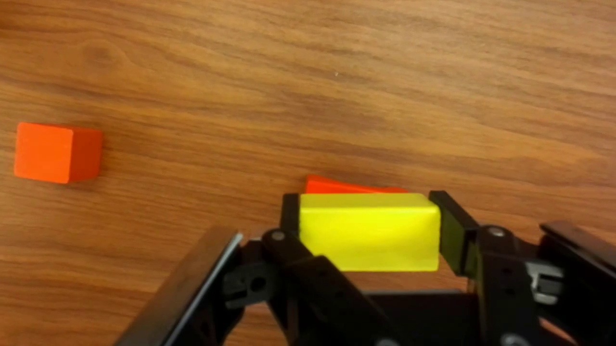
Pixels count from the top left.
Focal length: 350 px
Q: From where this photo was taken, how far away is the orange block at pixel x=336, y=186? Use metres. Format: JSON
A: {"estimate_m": 0.200}
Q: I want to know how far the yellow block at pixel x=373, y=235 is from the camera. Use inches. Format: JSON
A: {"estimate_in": 5.8}
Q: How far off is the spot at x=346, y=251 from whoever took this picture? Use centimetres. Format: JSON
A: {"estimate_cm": 14.9}
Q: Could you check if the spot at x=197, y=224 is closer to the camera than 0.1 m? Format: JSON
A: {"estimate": false}
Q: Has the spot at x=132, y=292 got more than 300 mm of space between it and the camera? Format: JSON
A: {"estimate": false}
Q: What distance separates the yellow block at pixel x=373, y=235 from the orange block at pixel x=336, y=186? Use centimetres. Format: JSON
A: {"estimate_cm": 5.7}
